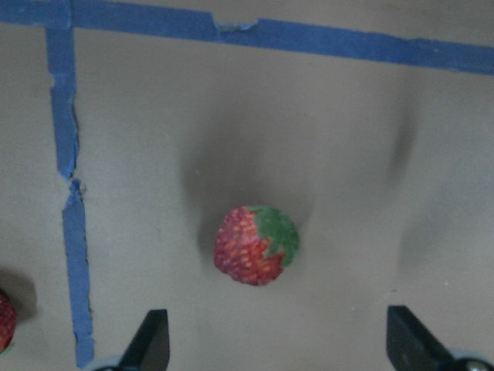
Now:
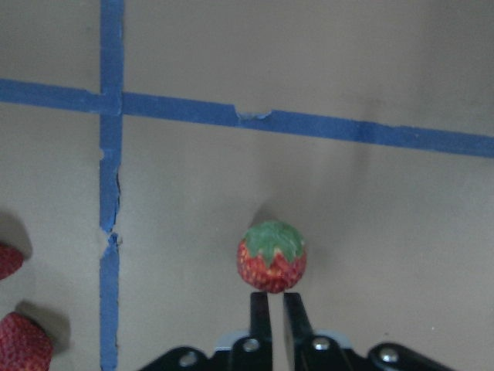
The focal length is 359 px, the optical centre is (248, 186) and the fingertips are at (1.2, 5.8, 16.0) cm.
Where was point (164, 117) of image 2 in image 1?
[125, 30]
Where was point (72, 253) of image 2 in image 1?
[28, 203]
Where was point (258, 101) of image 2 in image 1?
[242, 7]
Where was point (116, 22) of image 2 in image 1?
out of view
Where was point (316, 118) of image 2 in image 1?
[314, 29]
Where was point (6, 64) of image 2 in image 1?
out of view
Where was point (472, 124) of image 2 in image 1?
out of view
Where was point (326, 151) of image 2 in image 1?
[326, 72]
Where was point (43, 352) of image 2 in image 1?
[4, 319]
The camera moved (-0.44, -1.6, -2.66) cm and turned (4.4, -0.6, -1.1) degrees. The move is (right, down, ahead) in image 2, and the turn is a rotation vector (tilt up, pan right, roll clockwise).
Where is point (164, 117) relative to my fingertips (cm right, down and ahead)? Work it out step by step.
Same point in image 1: (125, 30)
Lens distortion: small
With the camera's turn undone = (125, 30) rotated by (-4.4, 0.6, 1.1) degrees = (135, 60)
Shift in y = 60 - 117 = -57 px
Pixels from centre = 60 - 186 = -126 px
Depth = (focal length * move down - pixels from centre * move ahead) / shift = (359 * (-1.6) - (-126) * (-2.66)) / (-57) = (-574.4 - 335.16) / (-57) = -909.56 / (-57) = 16.0 cm
Right of the camera = (x - centre x) * depth / focal length = (164 - 248) * 16.0 / 359 = -3.7 cm
Down from the camera = (y - centre y) * depth / focal length = (117 - 186) * 16.0 / 359 = -3.1 cm
Offset = (right, down, depth) - fingertips = (-3.7, -3.1, 16.0) - (1.2, 5.8, 16.0) = (-4.9, -8.9, 0.0) cm
Would the fingertips close on that exact spot? no
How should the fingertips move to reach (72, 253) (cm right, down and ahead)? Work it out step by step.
Same point in image 1: (28, 203)
Lens distortion: small
With the camera's turn undone = (28, 203) rotated by (-4.4, 0.6, 1.1) degrees = (31, 226)
Shift in x = 31 - 72 = -41 px
Pixels from centre = 31 - 248 = -217 px
Depth = (focal length * move right - pixels from centre * move ahead) / shift = (359 * (-0.44) - (-217) * (-2.66)) / (-41) = (-157.96 - 577.22) / (-41) = -735.18 / (-41) = 17.9 cm
Right of the camera = (x - centre x) * depth / focal length = (72 - 248) * 17.9 / 359 = -8.8 cm
Down from the camera = (y - centre y) * depth / focal length = (253 - 186) * 17.9 / 359 = 3.3 cm
Offset = (right, down, depth) - fingertips = (-8.8, 3.3, 17.9) - (1.2, 5.8, 16.0) = (-10.0, -2.5, 1.9) cm
Would the fingertips close on that exact spot? no
